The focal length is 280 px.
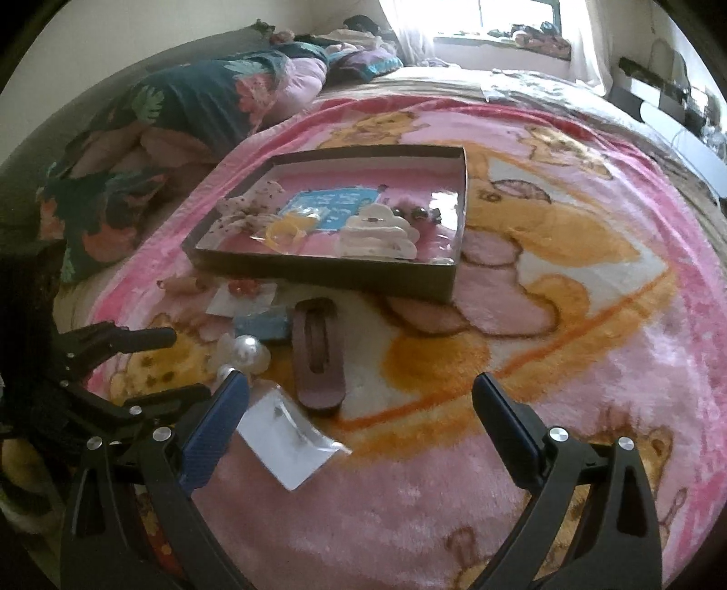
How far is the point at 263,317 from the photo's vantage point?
195 mm

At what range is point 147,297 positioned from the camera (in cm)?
29.2

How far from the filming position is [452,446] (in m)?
0.142

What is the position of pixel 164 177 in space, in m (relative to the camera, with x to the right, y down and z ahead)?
(-0.433, -0.266, 0.460)

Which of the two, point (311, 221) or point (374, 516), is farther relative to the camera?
point (311, 221)

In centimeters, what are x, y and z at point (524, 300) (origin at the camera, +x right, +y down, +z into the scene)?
(13.3, 0.2, 19.9)

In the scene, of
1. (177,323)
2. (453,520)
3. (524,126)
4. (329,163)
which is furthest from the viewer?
(524,126)

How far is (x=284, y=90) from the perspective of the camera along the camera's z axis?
60.2cm

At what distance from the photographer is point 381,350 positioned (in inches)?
7.69

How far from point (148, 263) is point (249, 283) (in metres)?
0.269

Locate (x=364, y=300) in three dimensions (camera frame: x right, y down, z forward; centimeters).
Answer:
(0.3, 0.2, 22.7)

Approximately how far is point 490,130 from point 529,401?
49.0cm

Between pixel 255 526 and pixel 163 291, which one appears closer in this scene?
pixel 255 526

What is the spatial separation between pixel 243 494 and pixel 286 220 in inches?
10.15

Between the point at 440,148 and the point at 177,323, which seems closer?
the point at 177,323

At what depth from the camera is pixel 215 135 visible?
0.456 m

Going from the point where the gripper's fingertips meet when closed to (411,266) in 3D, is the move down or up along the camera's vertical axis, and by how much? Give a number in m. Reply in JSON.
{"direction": "up", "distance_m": 0.059}

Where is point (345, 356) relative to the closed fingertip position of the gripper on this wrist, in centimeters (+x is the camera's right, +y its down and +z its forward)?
(-1.2, 0.5, 6.6)

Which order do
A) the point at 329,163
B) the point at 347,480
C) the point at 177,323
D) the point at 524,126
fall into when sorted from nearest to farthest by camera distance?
1. the point at 347,480
2. the point at 177,323
3. the point at 329,163
4. the point at 524,126

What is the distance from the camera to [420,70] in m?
1.091

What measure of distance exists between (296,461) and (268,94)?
0.704 meters

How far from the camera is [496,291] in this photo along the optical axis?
211mm

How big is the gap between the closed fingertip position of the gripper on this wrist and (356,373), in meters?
0.059

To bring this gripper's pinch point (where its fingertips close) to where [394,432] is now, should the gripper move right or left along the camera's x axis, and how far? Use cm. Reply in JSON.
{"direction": "right", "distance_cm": 1.9}

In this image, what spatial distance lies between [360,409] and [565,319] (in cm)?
17.3

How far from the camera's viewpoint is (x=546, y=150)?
0.354 m

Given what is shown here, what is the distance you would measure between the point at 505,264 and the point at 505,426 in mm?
183
